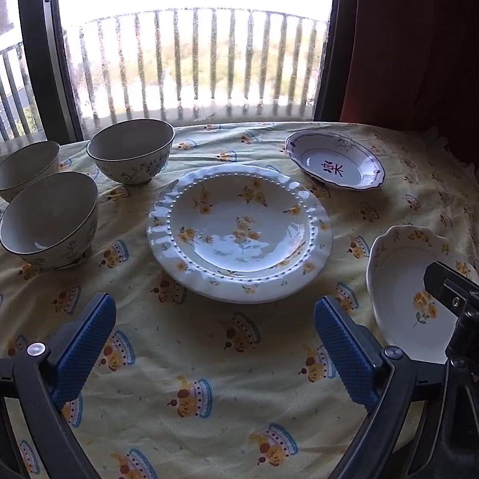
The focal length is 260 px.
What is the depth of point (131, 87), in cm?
61.1
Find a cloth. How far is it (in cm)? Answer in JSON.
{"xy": [195, 387], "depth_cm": 19.1}
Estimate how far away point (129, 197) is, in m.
0.357
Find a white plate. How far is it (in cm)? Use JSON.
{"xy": [238, 232], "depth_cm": 30.9}
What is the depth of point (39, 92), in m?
0.476
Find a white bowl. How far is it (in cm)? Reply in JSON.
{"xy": [48, 226], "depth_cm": 26.9}
